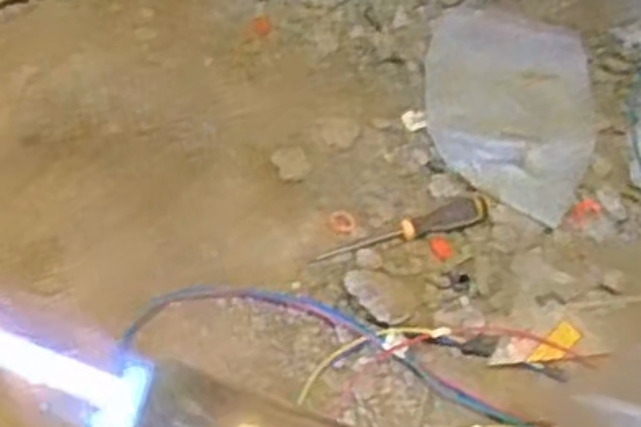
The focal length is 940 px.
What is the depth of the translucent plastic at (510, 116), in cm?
114.6
